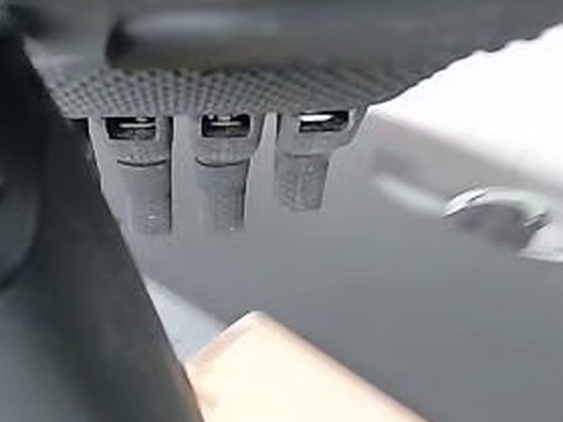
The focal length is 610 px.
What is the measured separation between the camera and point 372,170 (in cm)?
67.0

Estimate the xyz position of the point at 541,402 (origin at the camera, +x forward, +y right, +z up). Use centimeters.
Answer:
(42.9, 16.5, -12.6)

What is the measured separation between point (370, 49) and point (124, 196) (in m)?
0.107

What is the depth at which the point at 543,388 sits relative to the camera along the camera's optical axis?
44.1 cm

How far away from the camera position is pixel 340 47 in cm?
7.3

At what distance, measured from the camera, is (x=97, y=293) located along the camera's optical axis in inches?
2.55

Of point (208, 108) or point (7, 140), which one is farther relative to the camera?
point (208, 108)

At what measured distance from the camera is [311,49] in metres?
0.073

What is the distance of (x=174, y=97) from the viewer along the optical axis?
0.088m

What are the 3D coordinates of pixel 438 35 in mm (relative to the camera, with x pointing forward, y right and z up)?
(72, 15, 18)

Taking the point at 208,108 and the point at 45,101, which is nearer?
the point at 45,101

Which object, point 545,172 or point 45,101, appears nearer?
point 45,101

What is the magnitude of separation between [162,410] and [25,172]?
0.115 feet

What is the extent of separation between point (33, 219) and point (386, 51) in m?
0.044

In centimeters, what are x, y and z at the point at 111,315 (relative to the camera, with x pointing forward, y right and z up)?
(6.7, -1.9, -1.2)

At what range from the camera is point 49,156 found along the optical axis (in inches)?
2.35

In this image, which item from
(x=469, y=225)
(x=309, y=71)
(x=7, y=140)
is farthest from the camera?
(x=469, y=225)

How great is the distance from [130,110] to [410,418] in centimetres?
33.3

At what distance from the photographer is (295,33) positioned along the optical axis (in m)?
0.069

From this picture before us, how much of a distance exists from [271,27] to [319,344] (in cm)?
38.2

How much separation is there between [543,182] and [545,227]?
57mm

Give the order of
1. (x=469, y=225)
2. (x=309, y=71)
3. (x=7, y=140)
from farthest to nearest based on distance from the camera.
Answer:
(x=469, y=225)
(x=309, y=71)
(x=7, y=140)

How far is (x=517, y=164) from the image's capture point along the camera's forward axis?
2.225ft
